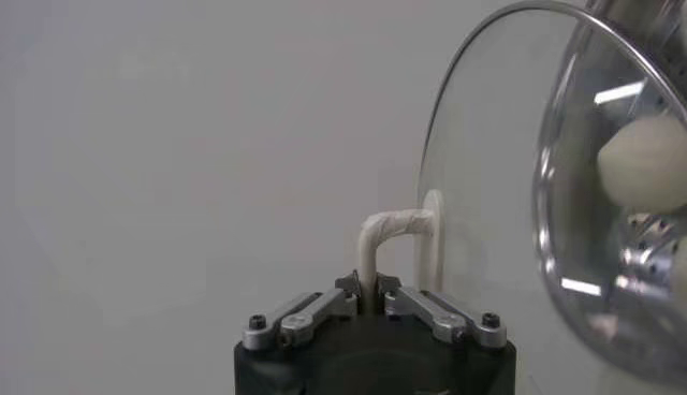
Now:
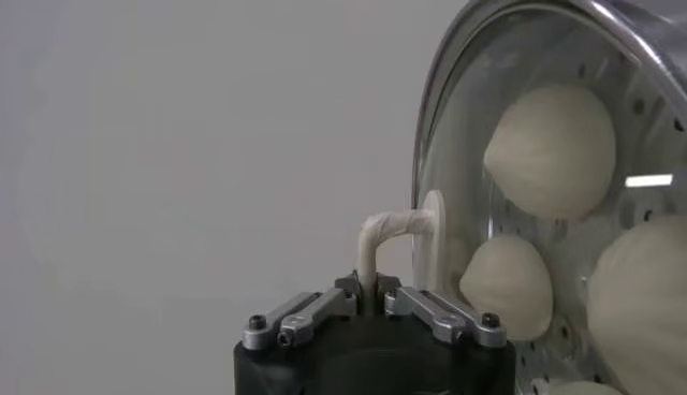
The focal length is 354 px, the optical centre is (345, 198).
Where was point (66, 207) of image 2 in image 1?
[201, 79]
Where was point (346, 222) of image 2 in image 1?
[448, 142]
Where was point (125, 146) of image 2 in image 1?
[262, 33]
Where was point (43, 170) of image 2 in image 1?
[189, 43]
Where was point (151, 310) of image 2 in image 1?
[255, 186]
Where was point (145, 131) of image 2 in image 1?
[282, 22]
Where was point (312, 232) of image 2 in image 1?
[414, 145]
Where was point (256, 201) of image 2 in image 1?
[368, 105]
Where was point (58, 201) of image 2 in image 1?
[196, 72]
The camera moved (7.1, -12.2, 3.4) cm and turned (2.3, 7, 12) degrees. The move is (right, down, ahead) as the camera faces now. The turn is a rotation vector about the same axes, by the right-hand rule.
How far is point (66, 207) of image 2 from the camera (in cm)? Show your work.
In image 1: (201, 79)
Lens distortion: small
Without the rotation = (201, 79) rotated by (-2.3, -7, -12) degrees = (128, 126)
Parallax in y = 126 - 207 = -81 px
Pixels from centre = 126 - 198 = -72 px
Depth = (focal length * move down - pixels from centre * move ahead) / parallax = (354 * (-12.2) - (-72) * 3.4) / (-81) = (-4318.8 - (-244.8)) / (-81) = -4074 / (-81) = 50.3 cm
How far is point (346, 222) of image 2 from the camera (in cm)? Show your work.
In image 1: (448, 142)
Lens distortion: small
Without the rotation = (448, 142) rotated by (-2.3, -7, -12) degrees = (390, 143)
Parallax in y = 143 - 222 = -79 px
Pixels from centre = 143 - 198 = -55 px
Depth = (focal length * move down - pixels from centre * move ahead) / parallax = (354 * (-12.2) - (-55) * 3.4) / (-79) = (-4318.8 - (-187)) / (-79) = -4131.8 / (-79) = 52.3 cm
